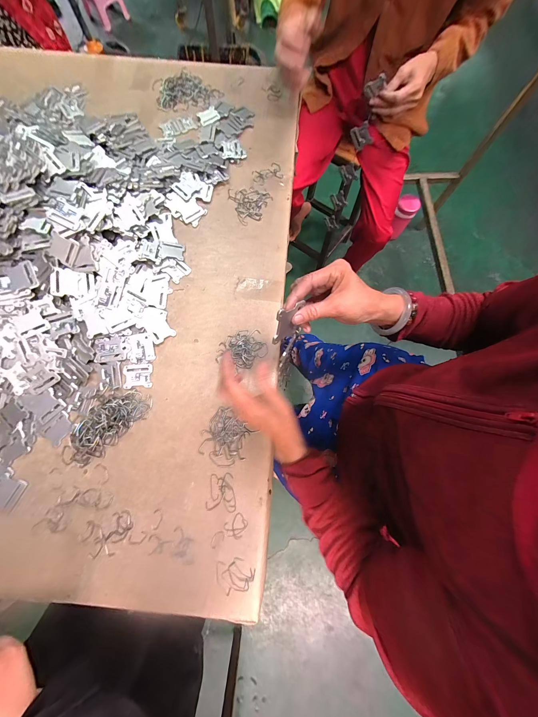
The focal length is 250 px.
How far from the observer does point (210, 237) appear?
545 millimetres

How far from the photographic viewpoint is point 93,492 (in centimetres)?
42.0

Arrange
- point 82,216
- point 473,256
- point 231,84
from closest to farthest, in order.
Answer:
point 82,216
point 231,84
point 473,256

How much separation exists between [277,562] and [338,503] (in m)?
0.988

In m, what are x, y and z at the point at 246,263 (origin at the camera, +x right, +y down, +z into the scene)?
(-0.046, -0.197, 0.524)

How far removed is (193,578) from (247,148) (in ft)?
2.824

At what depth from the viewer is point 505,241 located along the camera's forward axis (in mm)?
1470

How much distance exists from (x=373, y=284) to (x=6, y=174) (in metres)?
1.457

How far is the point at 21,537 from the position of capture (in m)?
0.405

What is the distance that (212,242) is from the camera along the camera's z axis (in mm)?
541

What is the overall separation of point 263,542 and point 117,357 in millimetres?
404

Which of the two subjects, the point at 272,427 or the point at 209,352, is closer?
the point at 272,427

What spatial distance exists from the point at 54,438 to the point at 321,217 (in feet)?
4.855

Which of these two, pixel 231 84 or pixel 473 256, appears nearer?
pixel 231 84

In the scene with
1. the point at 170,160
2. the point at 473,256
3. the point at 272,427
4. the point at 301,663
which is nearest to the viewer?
the point at 272,427

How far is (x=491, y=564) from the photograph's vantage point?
0.517ft

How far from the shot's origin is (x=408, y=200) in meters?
1.266

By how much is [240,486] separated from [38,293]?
490 millimetres

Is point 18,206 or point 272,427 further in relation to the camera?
point 18,206

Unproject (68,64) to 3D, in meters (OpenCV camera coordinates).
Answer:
(-0.507, -0.744, 0.638)

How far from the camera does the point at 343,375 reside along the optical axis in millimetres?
572

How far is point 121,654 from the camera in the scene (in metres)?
0.383

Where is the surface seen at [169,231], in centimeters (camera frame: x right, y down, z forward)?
(-20.9, -26.8, 53.0)
